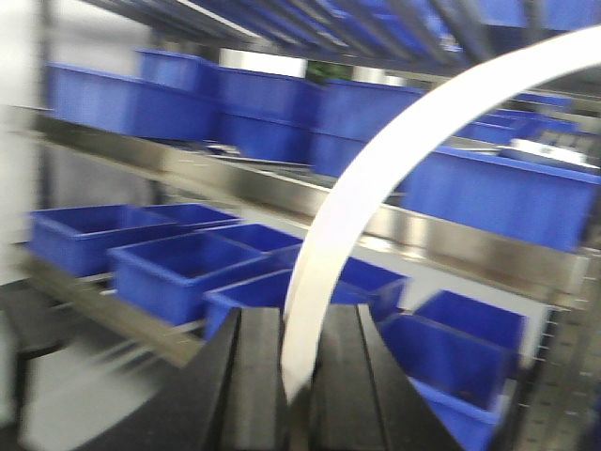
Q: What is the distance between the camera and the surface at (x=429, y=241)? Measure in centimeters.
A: 98.5 centimeters, roughly.
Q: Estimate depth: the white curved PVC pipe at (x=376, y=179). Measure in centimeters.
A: Roughly 9.4 centimeters.
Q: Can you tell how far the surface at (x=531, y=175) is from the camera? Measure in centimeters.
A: That's 89.6 centimeters.
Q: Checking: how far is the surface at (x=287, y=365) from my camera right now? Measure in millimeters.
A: The surface at (x=287, y=365) sits about 93 millimeters away.
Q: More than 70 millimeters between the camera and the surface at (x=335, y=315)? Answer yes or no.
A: Yes
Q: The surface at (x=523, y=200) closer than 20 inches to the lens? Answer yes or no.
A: No
